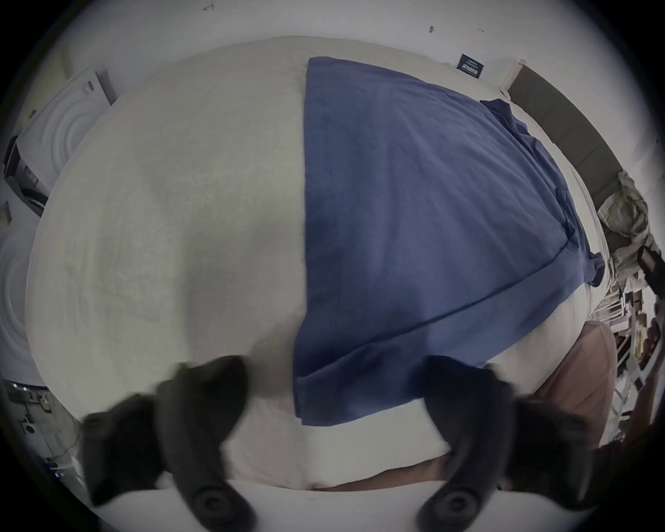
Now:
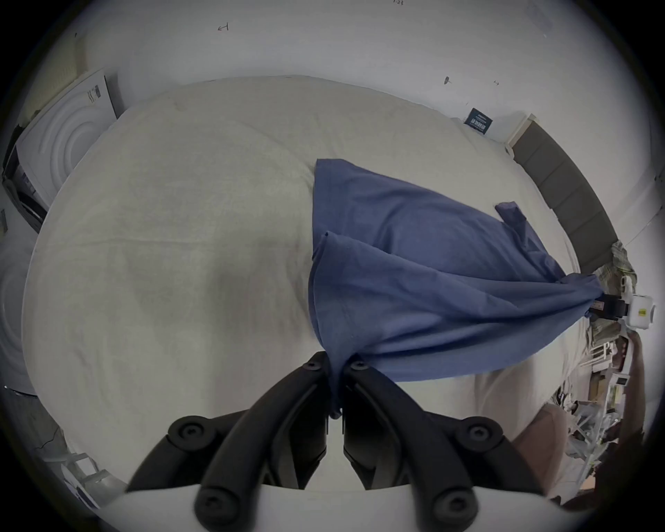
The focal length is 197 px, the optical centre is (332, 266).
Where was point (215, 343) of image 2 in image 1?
[211, 174]
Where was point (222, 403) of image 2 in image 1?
[205, 235]
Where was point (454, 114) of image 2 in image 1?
[445, 60]
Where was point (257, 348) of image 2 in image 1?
[257, 168]
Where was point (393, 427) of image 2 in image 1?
on the gripper
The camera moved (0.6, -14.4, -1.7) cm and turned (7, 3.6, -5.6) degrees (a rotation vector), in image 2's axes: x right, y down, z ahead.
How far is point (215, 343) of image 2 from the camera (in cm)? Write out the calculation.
In image 1: (211, 174)
Lens distortion: too large to triangulate
Estimated depth: about 15.6 cm
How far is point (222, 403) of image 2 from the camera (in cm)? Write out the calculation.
In image 1: (205, 235)
Lens distortion: too large to triangulate
Estimated depth: about 13.5 cm
